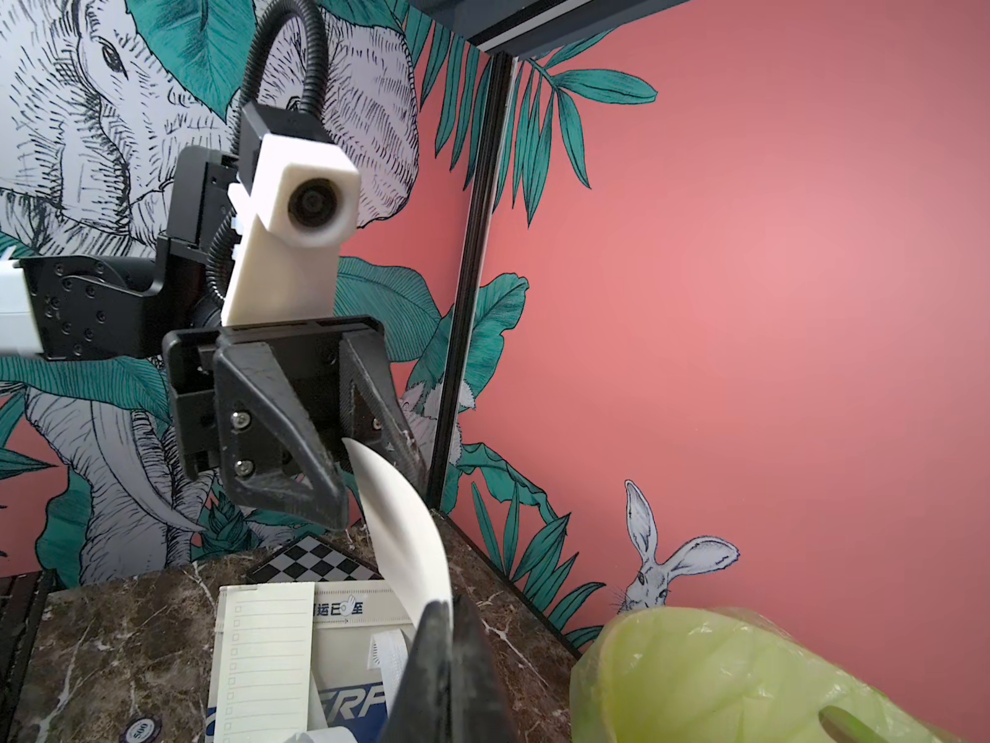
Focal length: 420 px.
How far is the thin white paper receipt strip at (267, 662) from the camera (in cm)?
33.6
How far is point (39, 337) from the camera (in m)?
0.249
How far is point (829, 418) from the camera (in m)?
0.469
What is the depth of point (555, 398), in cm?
76.6
